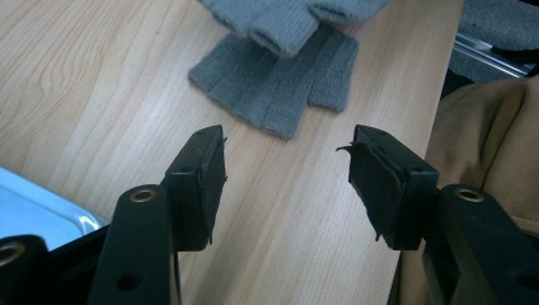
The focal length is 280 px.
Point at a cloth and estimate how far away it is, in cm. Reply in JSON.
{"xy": [483, 145], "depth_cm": 21.8}
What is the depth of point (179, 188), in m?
0.078
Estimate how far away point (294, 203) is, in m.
0.190
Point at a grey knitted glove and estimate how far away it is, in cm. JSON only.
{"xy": [262, 85], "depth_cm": 21.2}
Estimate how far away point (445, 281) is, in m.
0.068
